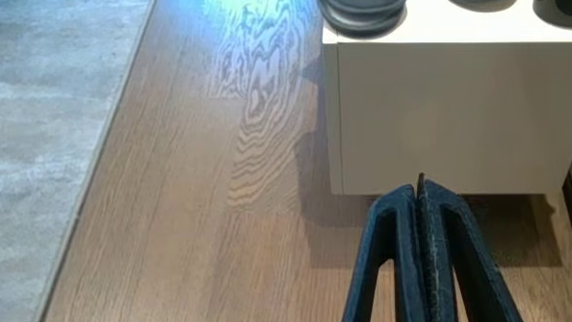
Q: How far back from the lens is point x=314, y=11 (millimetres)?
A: 1609 mm
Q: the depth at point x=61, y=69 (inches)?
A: 58.8 in
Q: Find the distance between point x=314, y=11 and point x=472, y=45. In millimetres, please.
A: 852 mm
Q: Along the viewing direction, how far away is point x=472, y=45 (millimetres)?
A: 804 mm
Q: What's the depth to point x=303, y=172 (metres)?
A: 1.215 m
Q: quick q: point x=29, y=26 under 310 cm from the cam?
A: Yes
